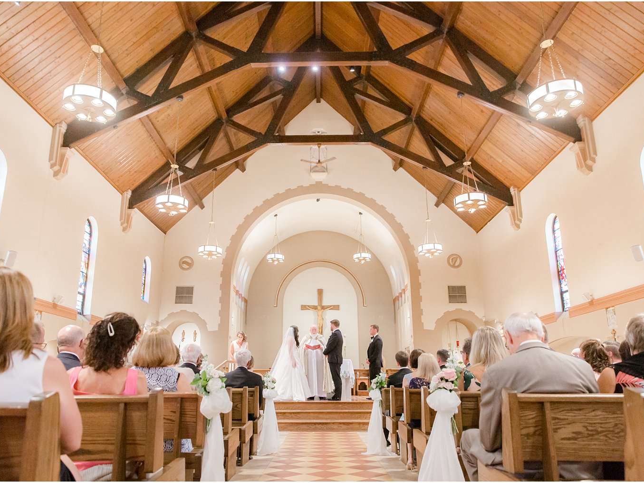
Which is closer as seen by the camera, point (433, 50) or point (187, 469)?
point (187, 469)

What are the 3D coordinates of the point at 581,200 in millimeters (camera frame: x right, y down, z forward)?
(4371, -693, 8514)

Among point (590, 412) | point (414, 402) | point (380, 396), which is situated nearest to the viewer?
point (590, 412)

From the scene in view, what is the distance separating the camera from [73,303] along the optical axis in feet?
30.4

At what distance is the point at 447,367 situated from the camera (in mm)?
4312

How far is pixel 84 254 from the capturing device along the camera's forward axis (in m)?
9.93

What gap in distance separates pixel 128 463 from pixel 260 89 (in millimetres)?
10864

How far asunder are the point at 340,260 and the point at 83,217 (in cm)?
1045

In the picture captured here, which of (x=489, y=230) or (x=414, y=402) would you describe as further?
(x=489, y=230)

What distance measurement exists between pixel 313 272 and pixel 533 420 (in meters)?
16.6

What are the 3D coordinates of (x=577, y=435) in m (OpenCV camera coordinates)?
(1.11, 0.85, 2.21)

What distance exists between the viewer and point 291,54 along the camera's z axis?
8312 mm

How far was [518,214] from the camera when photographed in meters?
11.1

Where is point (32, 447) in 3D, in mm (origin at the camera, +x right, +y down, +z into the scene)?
(-748, 533, 1277)

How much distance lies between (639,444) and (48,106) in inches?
338

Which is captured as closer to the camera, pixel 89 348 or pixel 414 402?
pixel 89 348

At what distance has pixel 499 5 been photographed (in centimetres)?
752

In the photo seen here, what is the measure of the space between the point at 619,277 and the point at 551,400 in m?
6.30

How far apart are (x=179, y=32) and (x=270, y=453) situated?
22.9 feet

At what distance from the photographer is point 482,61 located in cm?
864

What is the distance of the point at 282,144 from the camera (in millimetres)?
13052

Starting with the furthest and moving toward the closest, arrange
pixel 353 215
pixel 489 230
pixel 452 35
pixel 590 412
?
pixel 353 215 > pixel 489 230 > pixel 452 35 > pixel 590 412

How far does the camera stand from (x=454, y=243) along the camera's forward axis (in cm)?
1428
